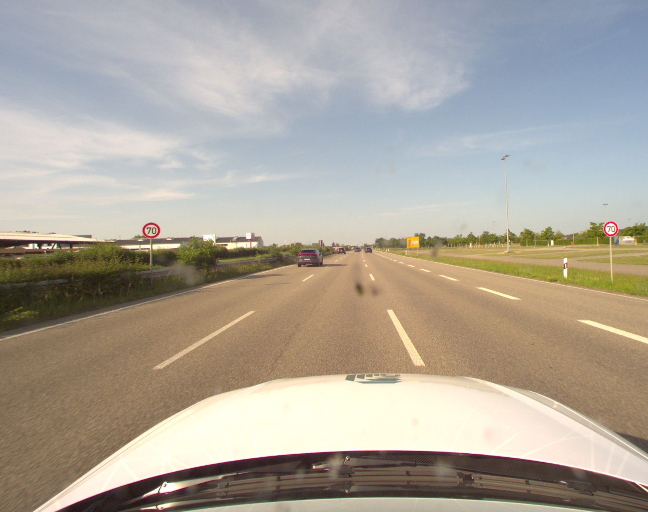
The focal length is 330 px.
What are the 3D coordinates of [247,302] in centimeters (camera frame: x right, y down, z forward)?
(-217, 133, 1030)

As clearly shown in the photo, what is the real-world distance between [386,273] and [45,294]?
15.0m

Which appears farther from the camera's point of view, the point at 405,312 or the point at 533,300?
the point at 533,300

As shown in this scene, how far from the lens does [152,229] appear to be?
43.9 ft

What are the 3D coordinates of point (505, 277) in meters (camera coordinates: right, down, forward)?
(9.43, 1.08, 16.22)

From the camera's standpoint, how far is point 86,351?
576 centimetres

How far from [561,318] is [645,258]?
3747 cm

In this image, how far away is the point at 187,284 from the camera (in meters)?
14.6

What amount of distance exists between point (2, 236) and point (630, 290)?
9339cm

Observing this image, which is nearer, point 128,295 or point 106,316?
point 106,316

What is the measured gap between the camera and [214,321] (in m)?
7.66

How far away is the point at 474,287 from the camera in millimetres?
12193

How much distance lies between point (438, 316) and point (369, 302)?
257 centimetres

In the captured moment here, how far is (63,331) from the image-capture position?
7098 millimetres

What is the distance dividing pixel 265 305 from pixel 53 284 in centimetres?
542

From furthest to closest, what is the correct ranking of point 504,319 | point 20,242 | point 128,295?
1. point 20,242
2. point 128,295
3. point 504,319

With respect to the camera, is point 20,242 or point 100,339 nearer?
point 100,339

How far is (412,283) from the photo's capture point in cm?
1397

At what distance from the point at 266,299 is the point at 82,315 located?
438 centimetres

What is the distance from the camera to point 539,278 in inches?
574

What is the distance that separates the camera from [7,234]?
75.5 metres

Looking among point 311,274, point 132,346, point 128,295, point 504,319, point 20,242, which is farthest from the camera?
point 20,242

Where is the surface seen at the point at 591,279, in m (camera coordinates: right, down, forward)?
(12.08, 1.06, 13.61)
